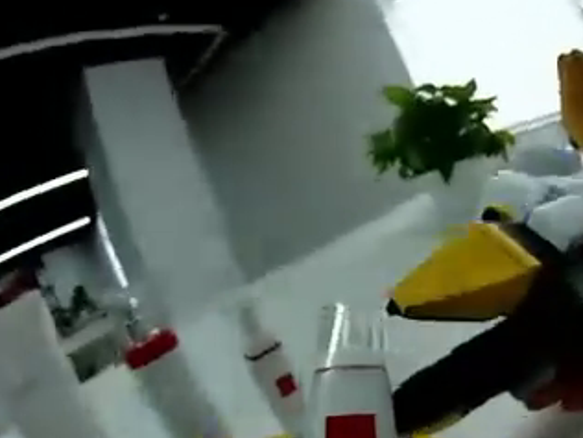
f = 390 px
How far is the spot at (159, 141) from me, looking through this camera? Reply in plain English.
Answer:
That's 2.91m.
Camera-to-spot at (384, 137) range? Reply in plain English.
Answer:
Somewhere near 1.02m.
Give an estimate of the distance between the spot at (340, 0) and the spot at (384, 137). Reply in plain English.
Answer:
Around 2.09m.
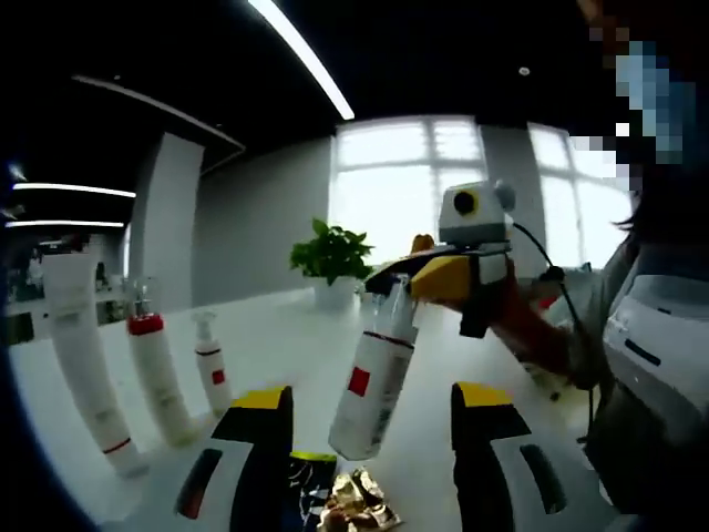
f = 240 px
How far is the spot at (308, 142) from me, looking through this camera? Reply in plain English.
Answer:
That's 2.61m.
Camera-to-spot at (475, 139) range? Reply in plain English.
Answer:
Somewhere near 2.15m.
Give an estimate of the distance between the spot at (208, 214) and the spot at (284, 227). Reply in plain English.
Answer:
Around 1.65m.
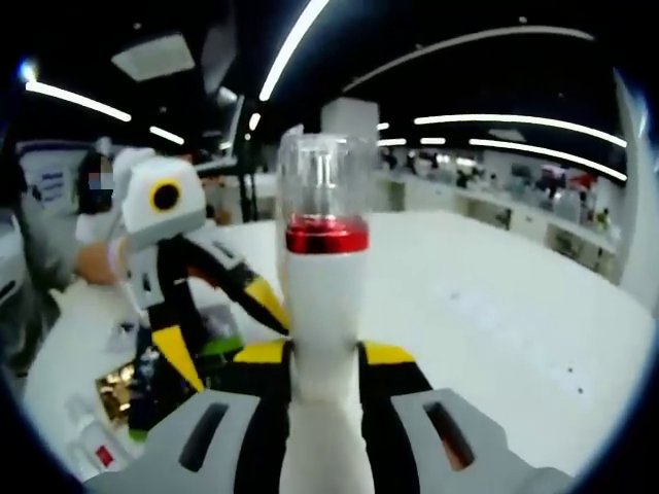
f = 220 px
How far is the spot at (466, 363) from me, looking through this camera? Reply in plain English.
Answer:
That's 0.15m.
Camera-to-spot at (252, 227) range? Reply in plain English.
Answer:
Somewhere near 0.56m.
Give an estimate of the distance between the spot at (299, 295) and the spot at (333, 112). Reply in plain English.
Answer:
Around 4.92m.
